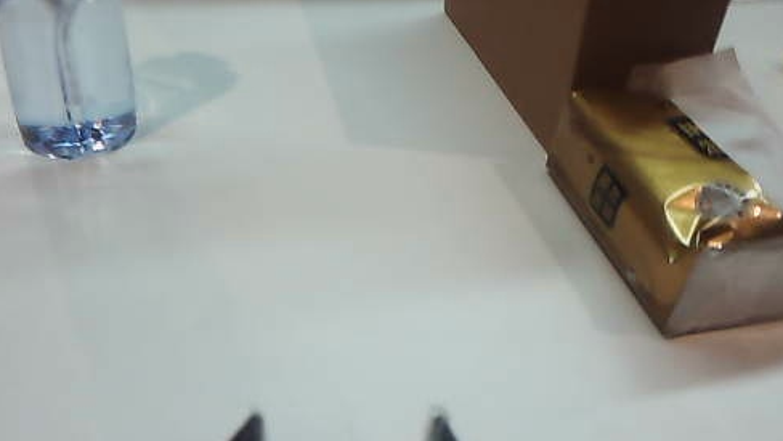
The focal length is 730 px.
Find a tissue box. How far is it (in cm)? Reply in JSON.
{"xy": [698, 239], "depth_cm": 32.1}
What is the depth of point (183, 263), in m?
0.348
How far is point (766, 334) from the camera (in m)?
0.352
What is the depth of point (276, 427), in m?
0.282
